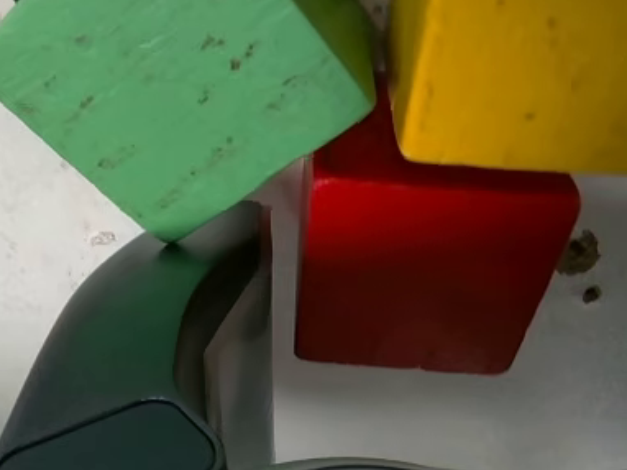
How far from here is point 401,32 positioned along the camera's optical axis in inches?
3.78

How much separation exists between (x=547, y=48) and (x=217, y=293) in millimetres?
53

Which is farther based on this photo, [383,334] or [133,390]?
[383,334]

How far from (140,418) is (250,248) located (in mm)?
38

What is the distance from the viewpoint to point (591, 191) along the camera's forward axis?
0.140m

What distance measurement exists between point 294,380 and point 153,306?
0.100 metres

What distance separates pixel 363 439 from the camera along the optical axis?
0.197 meters

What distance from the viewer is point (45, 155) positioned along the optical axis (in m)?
0.134

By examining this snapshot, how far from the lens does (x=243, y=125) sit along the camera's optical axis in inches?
3.49

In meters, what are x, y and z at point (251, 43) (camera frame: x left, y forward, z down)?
(0.008, 0.081, -0.024)

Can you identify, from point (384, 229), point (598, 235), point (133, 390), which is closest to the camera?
point (133, 390)

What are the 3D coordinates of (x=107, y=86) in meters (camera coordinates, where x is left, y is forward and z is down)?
(0.027, 0.084, -0.020)

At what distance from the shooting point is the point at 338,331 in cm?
10.7

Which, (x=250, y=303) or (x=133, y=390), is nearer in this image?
(x=133, y=390)

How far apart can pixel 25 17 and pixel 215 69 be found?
2.4cm

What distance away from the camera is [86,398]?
7.2cm

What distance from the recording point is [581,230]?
5.76 inches

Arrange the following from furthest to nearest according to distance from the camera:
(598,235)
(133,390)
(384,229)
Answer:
(598,235), (384,229), (133,390)

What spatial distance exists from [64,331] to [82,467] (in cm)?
2.4

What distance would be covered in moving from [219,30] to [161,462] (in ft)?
0.169

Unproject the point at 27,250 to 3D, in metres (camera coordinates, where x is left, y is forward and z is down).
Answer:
(0.070, 0.150, 0.004)

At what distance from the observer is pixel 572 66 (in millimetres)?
82

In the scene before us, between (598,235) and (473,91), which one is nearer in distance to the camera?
(473,91)
